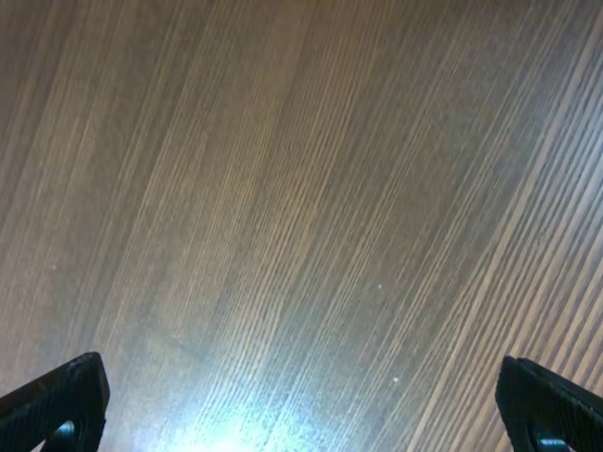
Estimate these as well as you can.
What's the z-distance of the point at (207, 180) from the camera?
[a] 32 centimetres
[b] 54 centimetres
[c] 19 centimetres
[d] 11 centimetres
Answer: [a] 32 centimetres
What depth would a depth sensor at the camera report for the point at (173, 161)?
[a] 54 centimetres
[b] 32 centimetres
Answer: [b] 32 centimetres
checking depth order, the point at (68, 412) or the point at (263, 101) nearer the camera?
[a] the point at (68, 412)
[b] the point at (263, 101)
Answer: [a] the point at (68, 412)
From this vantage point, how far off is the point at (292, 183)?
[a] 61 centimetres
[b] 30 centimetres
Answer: [b] 30 centimetres
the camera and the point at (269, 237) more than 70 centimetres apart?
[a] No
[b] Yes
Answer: [a] No
